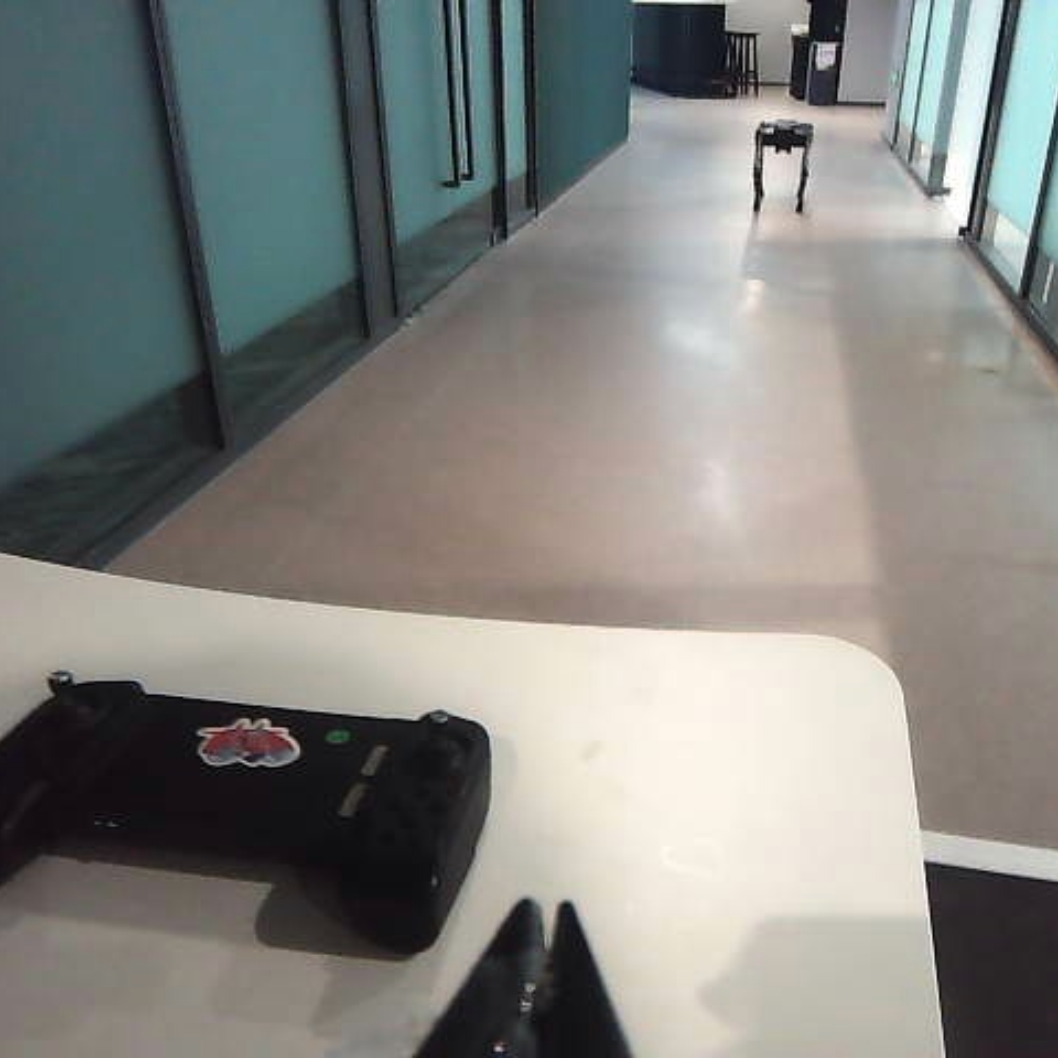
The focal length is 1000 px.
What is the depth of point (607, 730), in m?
0.52
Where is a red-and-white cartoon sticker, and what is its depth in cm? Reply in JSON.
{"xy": [254, 743], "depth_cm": 45.9}
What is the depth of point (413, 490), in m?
2.38
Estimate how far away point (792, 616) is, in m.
1.94
